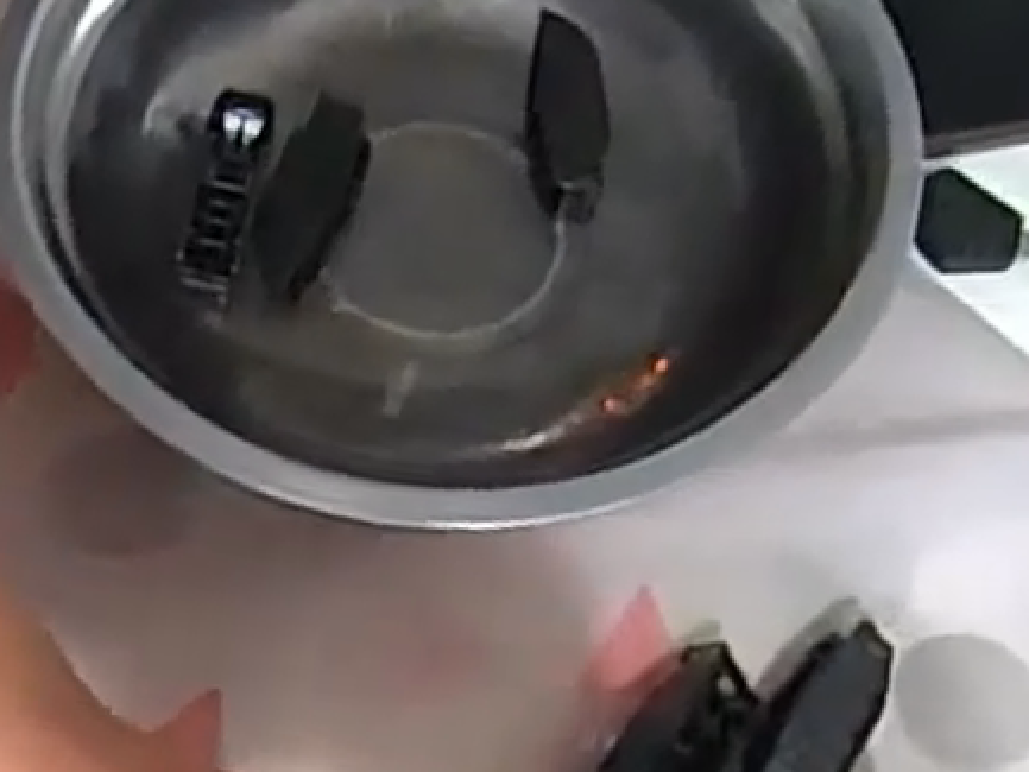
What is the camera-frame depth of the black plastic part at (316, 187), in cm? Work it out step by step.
Edge pixels: (359, 107), (265, 296)
Actual size across the line of sight ≈ 5.3 cm
Apparent size = √((359 - 265)² + (296 - 107)²) = 211 px
Focal length ≈ 1670 px
Depth = focal length · actual size / apparent size = 1670 · 5.3 / 211 = 41.9 cm
